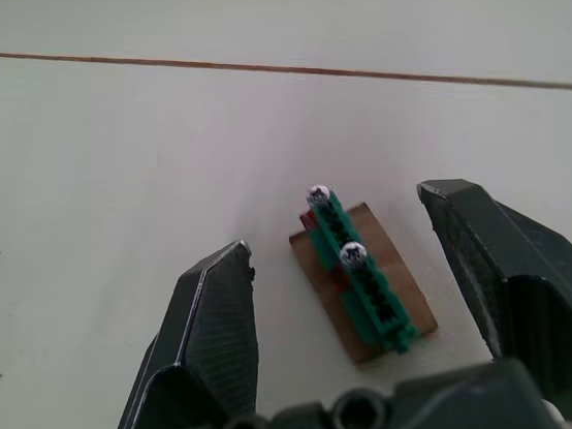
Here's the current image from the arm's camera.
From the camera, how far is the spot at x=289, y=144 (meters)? 0.131
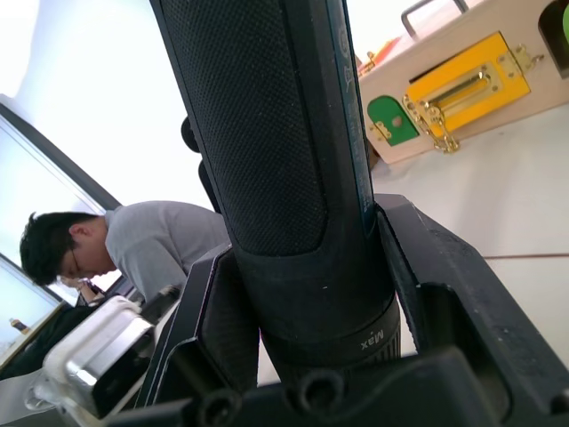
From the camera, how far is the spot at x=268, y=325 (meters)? 0.080
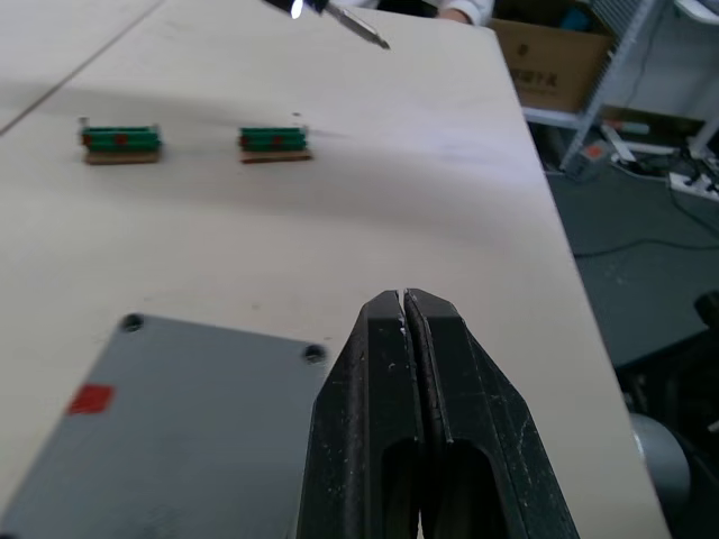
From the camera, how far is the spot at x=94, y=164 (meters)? 0.280
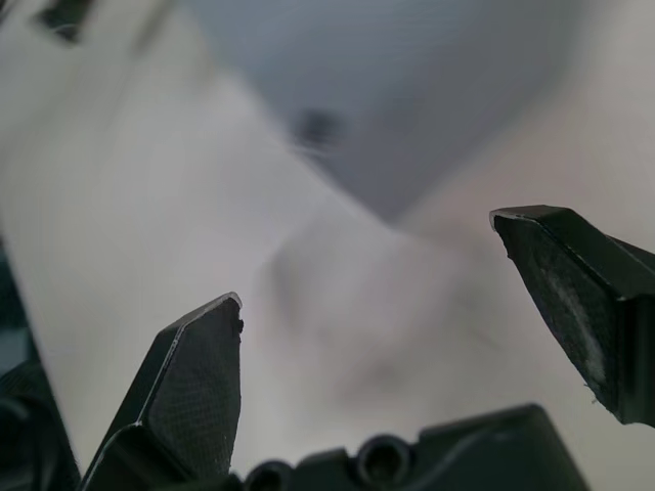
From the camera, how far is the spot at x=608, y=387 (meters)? 0.067
